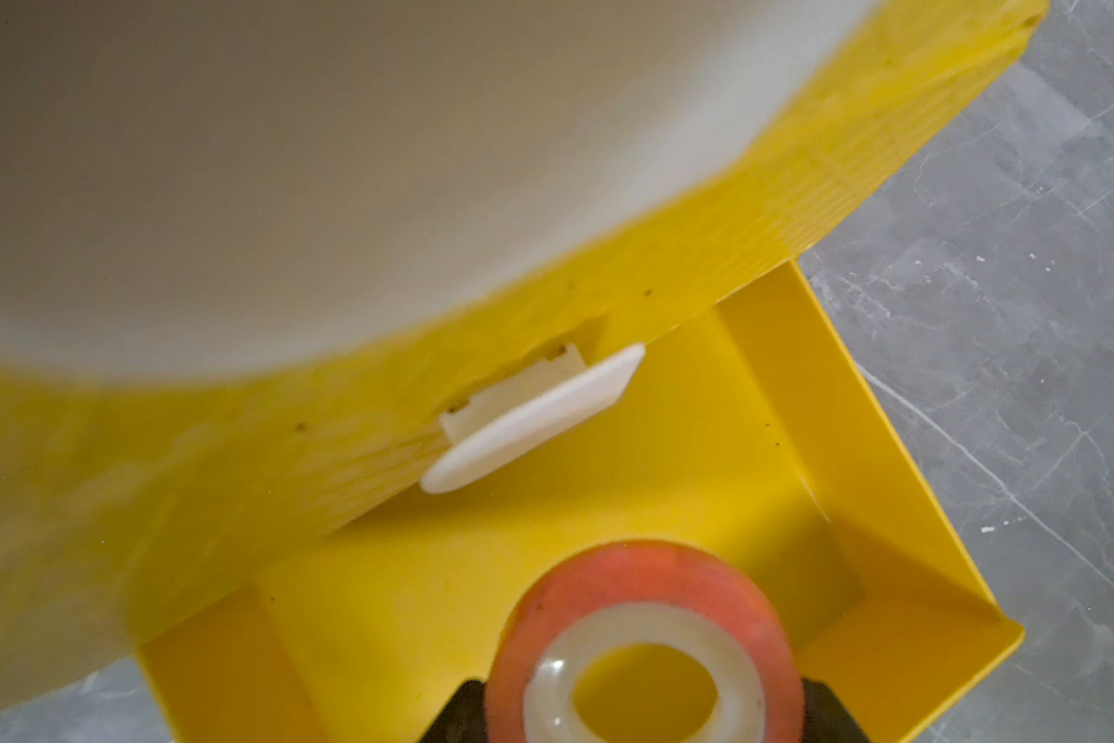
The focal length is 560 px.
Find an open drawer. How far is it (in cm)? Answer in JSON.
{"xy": [781, 423], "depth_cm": 21.7}
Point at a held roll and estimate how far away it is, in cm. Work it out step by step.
Position in the image: (643, 583)
Opposite edges: (485, 705), (802, 685)
Size in pixels = sqrt((802 - 485)^2 + (705 - 685)^2) = 318 px
Physical size ≈ 5.0 cm
Depth = focal length * physical size / size in pixels = 560 * 5.0 / 318 = 8.8 cm
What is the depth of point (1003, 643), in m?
0.153
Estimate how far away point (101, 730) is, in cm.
16.5
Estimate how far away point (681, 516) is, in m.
0.207
